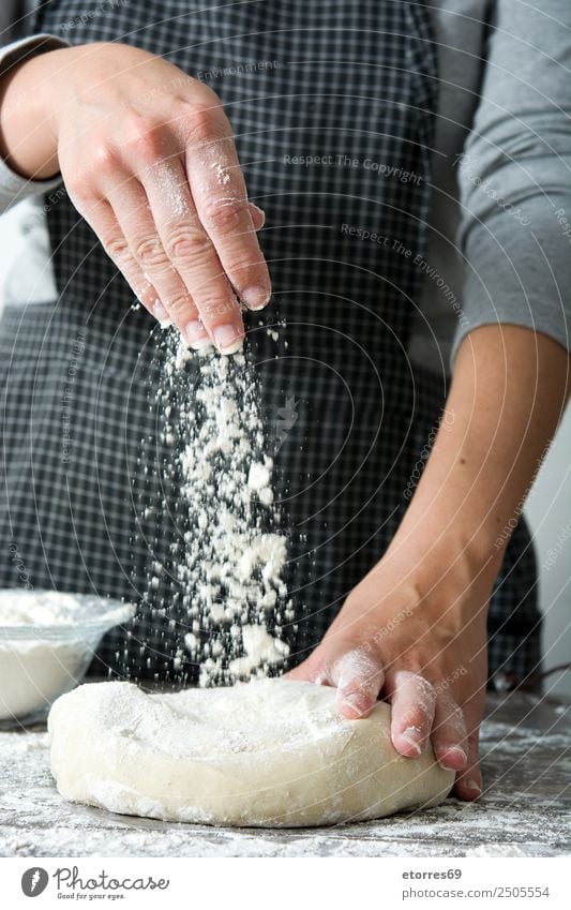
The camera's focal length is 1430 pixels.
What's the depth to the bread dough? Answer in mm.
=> 718
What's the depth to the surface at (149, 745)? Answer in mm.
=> 727
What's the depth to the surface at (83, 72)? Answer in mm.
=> 758
